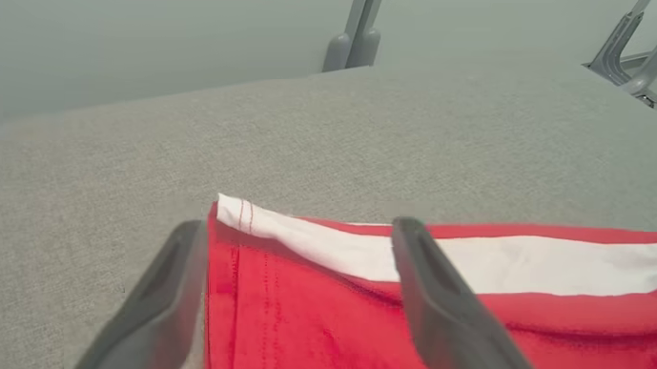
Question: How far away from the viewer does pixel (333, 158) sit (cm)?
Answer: Approximately 32.4cm.

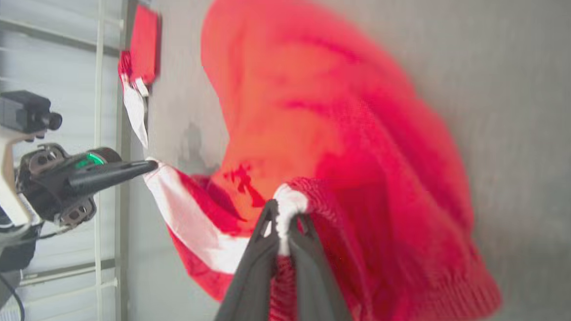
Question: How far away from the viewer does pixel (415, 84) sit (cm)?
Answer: Approximately 13.5cm.

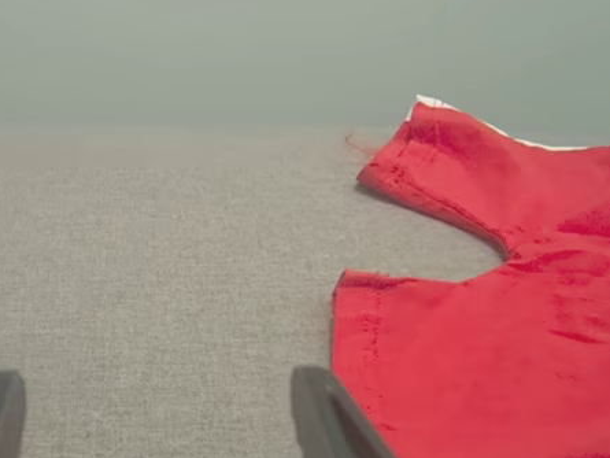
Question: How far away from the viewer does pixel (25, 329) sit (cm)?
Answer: Approximately 25.1cm.

